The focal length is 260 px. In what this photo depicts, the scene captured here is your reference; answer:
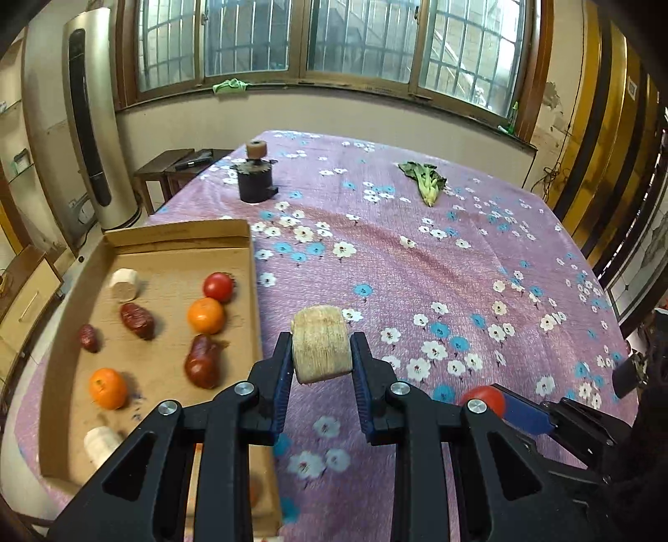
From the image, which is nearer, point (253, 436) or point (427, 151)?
point (253, 436)

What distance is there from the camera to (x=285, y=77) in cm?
111.8

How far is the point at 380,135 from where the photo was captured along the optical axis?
1170 millimetres

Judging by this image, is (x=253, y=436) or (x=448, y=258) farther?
(x=448, y=258)

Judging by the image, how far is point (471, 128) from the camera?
1.006 metres

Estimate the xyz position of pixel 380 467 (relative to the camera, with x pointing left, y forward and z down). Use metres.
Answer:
(-0.044, 0.151, 0.147)

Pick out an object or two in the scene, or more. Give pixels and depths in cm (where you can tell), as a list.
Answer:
- pale chunk [321,344]: 10.3 cm
- cardboard tray [250,292]

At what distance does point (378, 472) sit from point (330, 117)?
1.384 m

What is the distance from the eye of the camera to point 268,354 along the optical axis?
217 millimetres

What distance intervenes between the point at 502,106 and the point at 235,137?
1.623 meters

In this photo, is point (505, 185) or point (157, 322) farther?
point (505, 185)

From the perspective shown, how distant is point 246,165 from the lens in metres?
0.372

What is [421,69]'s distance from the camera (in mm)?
948

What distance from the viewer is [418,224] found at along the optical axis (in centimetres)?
37.8

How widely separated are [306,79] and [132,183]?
5.078ft

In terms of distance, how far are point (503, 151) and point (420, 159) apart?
911 millimetres

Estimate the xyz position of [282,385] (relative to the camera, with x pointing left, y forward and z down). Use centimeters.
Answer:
(1.4, 8.4, 4.0)

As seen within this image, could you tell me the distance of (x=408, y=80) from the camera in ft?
3.410
